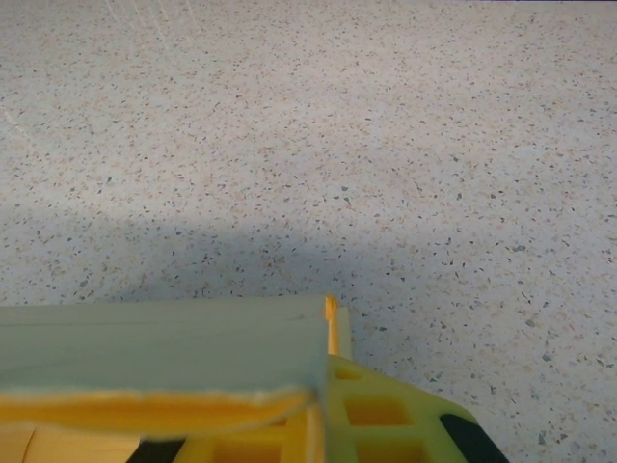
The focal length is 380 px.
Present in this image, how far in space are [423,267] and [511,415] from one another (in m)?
0.081

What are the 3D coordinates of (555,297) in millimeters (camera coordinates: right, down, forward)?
(128, 32, 195)

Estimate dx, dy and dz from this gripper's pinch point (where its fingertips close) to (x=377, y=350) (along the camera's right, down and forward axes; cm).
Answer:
(3.2, 2.3, 9.6)

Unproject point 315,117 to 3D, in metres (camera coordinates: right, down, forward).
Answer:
(0.004, -0.091, 0.289)

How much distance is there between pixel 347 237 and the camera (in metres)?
0.227

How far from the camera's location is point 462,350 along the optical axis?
185mm

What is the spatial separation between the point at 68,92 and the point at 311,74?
0.222 meters

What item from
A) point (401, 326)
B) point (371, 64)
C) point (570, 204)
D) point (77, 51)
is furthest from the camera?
point (77, 51)

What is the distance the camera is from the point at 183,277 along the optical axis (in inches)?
8.74

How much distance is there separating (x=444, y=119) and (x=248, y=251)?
0.568ft

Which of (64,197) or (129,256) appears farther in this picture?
(64,197)

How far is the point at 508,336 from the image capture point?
0.612 feet

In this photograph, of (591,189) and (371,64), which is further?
(371,64)

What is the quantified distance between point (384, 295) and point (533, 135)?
16.4 cm

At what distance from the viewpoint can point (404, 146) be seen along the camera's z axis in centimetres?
26.4

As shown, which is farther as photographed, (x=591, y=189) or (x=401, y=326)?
(x=591, y=189)

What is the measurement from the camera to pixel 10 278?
0.233m

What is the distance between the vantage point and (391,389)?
7.2 centimetres

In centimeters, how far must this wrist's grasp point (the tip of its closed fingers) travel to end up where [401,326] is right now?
11.2

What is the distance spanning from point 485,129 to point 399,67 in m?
0.096

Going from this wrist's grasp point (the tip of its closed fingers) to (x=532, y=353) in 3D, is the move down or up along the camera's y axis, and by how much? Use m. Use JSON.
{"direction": "down", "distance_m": 0.023}

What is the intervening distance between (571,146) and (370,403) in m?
0.261

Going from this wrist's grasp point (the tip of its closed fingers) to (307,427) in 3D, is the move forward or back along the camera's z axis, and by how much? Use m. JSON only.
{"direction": "back", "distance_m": 0.032}

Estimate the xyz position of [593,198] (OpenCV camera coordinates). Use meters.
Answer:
(0.172, -0.023, 0.227)

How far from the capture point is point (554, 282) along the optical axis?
0.655ft

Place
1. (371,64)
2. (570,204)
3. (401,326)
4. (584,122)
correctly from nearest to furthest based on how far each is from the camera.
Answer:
1. (401,326)
2. (570,204)
3. (584,122)
4. (371,64)

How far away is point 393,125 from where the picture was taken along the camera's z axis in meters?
0.277
